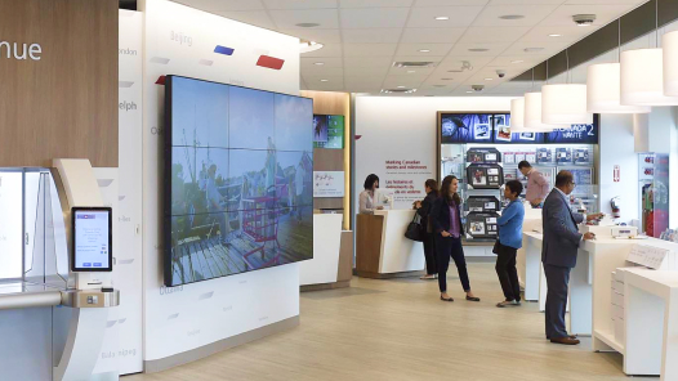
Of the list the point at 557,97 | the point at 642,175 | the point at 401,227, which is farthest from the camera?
the point at 642,175

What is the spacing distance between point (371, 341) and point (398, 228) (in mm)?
5319

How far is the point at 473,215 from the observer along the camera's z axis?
673 inches

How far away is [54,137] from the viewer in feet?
20.6

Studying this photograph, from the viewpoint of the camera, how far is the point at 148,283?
7.02 m

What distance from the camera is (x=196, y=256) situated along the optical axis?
24.3ft

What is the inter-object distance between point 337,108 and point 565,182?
6116 millimetres

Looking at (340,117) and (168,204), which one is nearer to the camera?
(168,204)

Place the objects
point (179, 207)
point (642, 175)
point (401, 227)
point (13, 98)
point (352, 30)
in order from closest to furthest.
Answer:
point (13, 98)
point (179, 207)
point (352, 30)
point (401, 227)
point (642, 175)

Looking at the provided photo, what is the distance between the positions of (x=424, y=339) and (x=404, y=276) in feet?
17.7

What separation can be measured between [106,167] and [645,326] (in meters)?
4.07

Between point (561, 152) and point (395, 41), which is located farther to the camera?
point (561, 152)

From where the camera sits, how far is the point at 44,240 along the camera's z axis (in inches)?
247

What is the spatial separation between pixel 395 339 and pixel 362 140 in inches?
316

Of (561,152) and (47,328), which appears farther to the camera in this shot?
(561,152)

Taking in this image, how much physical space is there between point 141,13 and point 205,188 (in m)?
1.47

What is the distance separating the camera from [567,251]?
8.61 meters

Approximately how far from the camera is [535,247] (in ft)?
37.2

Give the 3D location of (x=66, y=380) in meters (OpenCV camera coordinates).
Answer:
(-1.81, 1.27, 6.21)

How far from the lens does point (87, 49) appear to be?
647 centimetres

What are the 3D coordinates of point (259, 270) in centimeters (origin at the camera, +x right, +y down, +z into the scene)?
(-73, 73, 864)

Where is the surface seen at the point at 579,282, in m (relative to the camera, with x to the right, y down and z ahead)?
(2.18, 0.84, 9.08)

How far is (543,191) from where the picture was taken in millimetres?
12456
